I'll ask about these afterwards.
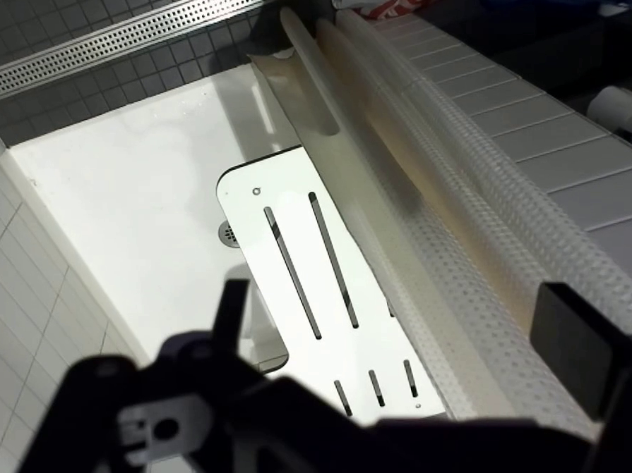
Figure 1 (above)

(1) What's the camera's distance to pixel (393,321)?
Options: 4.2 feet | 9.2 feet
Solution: 4.2 feet
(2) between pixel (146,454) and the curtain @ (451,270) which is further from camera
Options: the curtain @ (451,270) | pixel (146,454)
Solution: the curtain @ (451,270)
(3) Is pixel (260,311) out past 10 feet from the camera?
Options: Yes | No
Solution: No
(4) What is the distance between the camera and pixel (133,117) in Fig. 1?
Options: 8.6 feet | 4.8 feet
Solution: 4.8 feet
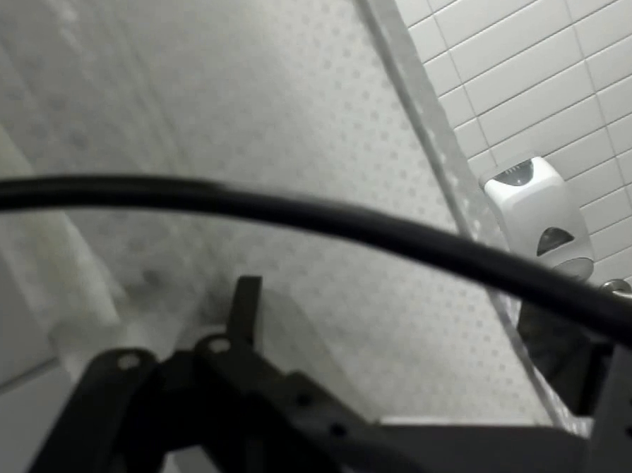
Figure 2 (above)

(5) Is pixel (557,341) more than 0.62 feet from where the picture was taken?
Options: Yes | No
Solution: No
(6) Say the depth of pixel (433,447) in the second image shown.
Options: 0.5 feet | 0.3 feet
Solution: 0.3 feet
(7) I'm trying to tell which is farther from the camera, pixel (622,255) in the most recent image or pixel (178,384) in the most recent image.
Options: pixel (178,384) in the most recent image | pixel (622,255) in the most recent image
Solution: pixel (622,255) in the most recent image
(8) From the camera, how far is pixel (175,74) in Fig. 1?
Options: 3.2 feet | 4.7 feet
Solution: 4.7 feet
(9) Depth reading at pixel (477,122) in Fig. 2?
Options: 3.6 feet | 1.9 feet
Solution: 3.6 feet
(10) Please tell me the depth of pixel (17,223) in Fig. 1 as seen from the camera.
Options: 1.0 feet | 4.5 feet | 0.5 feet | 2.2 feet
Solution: 4.5 feet
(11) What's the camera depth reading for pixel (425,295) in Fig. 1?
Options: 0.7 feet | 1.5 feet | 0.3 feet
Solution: 1.5 feet
